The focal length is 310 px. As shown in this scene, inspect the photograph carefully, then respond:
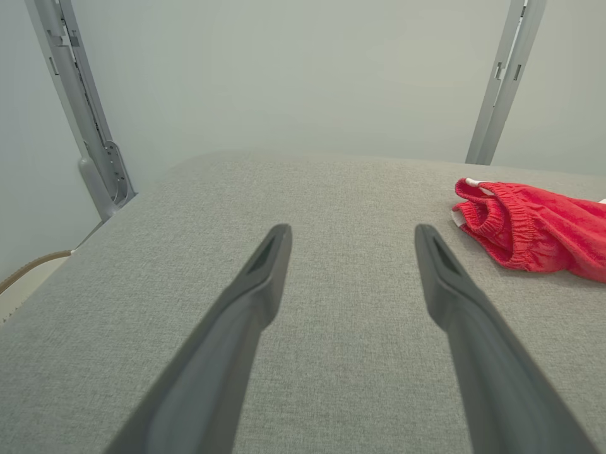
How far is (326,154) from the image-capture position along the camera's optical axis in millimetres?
525

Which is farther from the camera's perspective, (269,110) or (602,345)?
(269,110)

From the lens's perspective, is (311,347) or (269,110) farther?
(269,110)

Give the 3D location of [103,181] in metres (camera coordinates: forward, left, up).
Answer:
(0.896, 0.542, 0.126)

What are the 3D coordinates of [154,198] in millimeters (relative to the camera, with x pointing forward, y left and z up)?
(417, 188, 37)

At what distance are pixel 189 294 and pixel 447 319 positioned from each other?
241mm

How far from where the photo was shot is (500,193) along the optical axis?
0.28 metres

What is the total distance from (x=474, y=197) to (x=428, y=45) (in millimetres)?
514

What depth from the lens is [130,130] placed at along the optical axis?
2.852ft

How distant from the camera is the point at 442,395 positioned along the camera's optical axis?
20.0 cm

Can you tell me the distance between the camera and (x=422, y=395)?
20.2 centimetres

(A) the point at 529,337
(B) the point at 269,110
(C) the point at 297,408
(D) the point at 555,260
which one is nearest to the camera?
(C) the point at 297,408

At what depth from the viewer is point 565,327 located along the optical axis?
0.23 meters

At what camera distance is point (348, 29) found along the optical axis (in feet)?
2.15

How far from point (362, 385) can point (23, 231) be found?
699 millimetres

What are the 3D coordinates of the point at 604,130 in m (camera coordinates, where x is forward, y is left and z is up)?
(0.671, -0.773, 0.250)

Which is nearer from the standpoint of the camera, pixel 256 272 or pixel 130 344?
pixel 256 272

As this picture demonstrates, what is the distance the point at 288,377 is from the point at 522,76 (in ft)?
2.68

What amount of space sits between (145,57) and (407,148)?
2.230 feet

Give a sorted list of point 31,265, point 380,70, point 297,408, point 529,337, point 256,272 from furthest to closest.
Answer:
point 380,70 > point 31,265 > point 529,337 > point 297,408 > point 256,272

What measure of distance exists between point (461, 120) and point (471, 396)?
2.678 ft

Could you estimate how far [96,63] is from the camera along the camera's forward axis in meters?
0.78

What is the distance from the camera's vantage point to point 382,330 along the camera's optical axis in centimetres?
23.7
